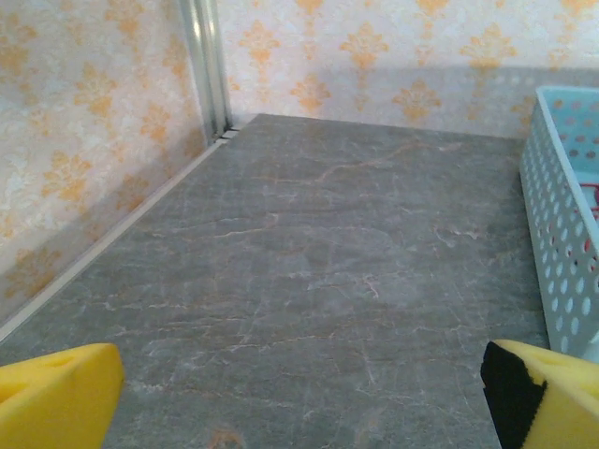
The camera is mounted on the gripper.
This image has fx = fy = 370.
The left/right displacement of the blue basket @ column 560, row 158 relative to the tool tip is 0.173m right.
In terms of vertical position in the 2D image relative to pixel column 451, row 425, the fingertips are further up.
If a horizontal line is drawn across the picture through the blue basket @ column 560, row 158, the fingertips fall below it.
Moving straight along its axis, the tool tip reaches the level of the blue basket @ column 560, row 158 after 0.172m.
